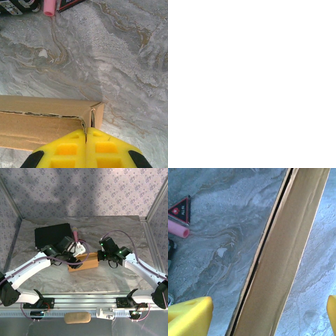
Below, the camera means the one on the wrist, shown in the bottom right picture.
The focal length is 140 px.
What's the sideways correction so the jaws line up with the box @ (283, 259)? 13 mm right or so.
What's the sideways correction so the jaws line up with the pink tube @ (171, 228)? 196 mm left or so.
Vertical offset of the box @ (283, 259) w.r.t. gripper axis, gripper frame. It's 11 mm up.
